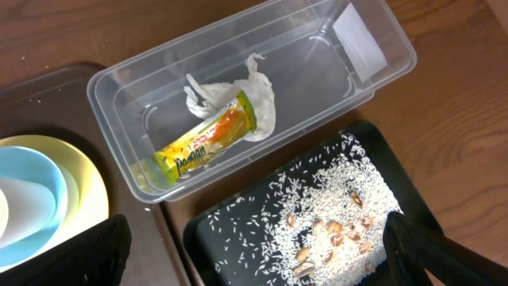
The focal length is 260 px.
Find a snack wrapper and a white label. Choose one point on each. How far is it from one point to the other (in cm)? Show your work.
Snack wrapper: at (200, 146), depth: about 30.7 cm
White label: at (357, 40), depth: about 33.4 cm
Difference in the image plane: about 24.2 cm
Depth difference = 33.4 - 30.7 = 2.7 cm
Straight-line distance = sqrt(difference in the image plane^2 + depth difference^2) = sqrt(24.2^2 + 2.7^2) = 24.4 cm
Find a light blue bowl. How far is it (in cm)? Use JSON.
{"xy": [25, 164], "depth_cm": 26.7}
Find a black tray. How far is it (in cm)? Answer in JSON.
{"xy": [202, 245], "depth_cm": 31.5}
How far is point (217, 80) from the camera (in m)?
0.350
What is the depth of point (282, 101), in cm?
35.8
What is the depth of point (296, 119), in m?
0.356
